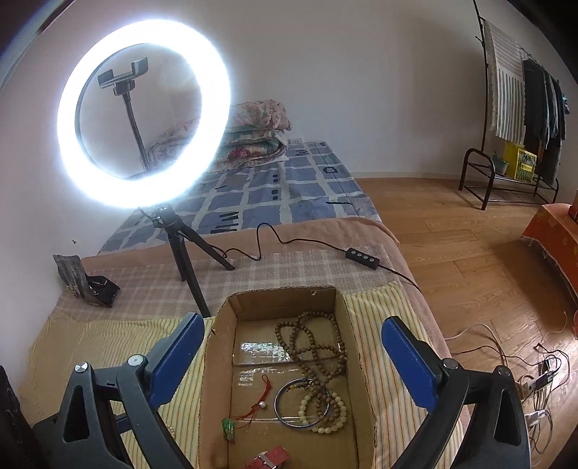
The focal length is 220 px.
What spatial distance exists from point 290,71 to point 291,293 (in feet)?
4.778

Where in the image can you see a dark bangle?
(280, 410)

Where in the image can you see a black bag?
(90, 285)

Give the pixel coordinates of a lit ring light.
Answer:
[145, 115]

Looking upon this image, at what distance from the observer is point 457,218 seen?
106.3 centimetres

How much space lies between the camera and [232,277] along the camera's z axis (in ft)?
1.419

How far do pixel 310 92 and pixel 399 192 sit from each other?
35.92 inches

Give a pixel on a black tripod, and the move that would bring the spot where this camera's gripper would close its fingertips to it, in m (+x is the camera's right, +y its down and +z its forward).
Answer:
[188, 260], offset (-0.169, -0.021, 0.209)

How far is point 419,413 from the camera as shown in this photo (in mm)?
190

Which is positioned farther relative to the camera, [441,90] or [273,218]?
[441,90]

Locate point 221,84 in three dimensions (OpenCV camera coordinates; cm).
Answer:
(-7.5, -18.1, 18.4)

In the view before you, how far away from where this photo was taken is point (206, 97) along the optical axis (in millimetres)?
190

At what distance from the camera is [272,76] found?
1112mm

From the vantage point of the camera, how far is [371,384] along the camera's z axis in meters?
0.239

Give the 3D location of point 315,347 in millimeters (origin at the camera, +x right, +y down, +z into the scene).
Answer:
(35, 134, 287)

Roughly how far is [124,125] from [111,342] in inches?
39.94

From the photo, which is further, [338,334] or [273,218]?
[273,218]

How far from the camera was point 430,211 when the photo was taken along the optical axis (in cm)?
114.9

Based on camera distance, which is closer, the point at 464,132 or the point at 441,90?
the point at 441,90

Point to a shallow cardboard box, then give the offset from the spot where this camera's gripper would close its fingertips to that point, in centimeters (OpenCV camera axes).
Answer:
[282, 293], offset (-1.3, 2.4, 18.1)

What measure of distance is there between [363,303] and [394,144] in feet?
5.083

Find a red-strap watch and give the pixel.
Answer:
(269, 460)

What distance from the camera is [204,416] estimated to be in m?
0.179
